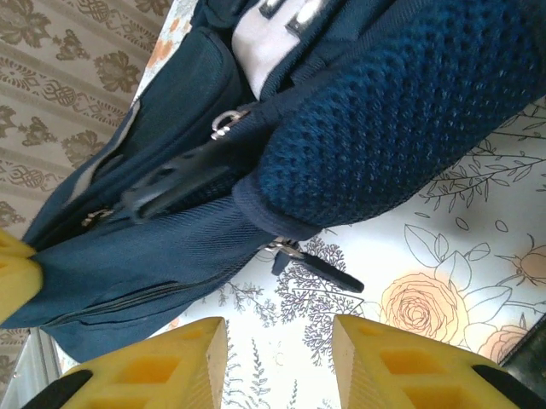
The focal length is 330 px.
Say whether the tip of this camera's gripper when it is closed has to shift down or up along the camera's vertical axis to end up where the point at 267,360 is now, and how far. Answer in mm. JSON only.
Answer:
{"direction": "down", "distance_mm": 63}

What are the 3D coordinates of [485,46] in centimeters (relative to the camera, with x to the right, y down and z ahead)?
(4.0, -3.0, 6.2)

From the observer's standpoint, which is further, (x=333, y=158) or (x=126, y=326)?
(x=126, y=326)

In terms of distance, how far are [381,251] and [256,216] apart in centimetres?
11.4

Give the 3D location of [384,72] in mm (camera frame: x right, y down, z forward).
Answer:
(23, -28, 69)

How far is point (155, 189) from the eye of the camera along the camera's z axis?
8.7 centimetres

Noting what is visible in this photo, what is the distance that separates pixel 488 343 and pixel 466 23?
12.8 cm

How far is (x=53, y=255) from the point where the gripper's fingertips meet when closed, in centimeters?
9.0

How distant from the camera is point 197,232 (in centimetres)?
9.5

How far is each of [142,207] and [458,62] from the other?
0.079 meters

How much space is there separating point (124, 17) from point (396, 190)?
60.0 cm

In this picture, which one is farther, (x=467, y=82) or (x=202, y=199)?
(x=202, y=199)

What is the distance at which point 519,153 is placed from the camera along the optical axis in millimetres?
145

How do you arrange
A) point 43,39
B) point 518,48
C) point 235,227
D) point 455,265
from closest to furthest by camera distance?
point 518,48 < point 235,227 < point 455,265 < point 43,39

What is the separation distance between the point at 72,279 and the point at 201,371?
8.7 cm

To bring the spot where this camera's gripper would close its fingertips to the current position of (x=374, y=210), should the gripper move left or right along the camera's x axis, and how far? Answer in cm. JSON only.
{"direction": "right", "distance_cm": 2.5}

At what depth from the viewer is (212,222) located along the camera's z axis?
0.304ft

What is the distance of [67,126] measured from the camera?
528 millimetres

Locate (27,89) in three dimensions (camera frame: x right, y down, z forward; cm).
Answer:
(-36.2, -16.9, 48.1)

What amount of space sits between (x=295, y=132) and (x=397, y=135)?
0.075ft

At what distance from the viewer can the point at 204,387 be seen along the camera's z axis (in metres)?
0.068

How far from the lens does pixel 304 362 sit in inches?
7.57

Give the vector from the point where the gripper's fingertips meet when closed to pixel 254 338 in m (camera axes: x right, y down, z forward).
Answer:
(-0.015, 0.055, 0.129)

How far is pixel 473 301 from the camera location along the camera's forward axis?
143 mm

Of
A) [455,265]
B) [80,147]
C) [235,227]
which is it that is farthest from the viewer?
[80,147]

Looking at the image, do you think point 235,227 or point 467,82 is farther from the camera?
point 235,227

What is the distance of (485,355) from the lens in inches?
5.31
